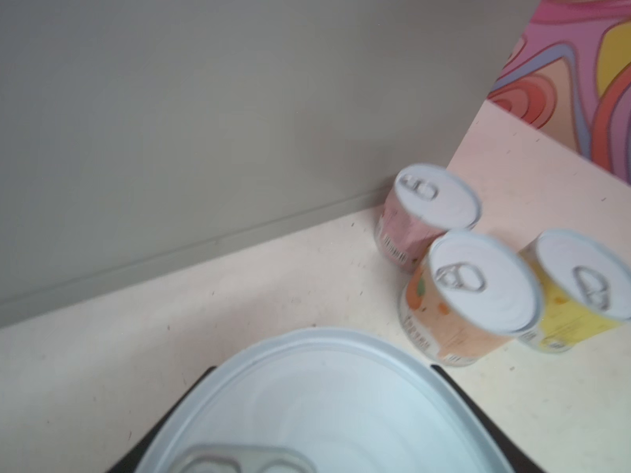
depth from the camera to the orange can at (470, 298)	17 centimetres.
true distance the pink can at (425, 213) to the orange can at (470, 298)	7 centimetres.
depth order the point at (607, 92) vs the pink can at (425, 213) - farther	The point at (607, 92).
